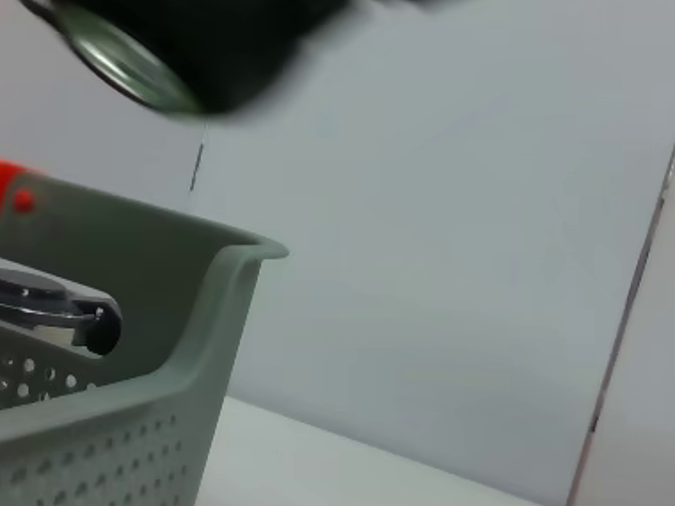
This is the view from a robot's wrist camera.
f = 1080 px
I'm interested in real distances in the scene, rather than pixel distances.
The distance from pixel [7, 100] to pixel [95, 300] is 16.3 cm.
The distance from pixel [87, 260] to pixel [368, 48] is 54.2 cm.
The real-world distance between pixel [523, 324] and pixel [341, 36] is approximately 28.1 cm.
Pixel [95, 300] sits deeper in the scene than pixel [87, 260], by 17.0 cm.
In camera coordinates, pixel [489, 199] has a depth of 87.4 cm.
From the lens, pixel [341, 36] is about 91.2 cm away.
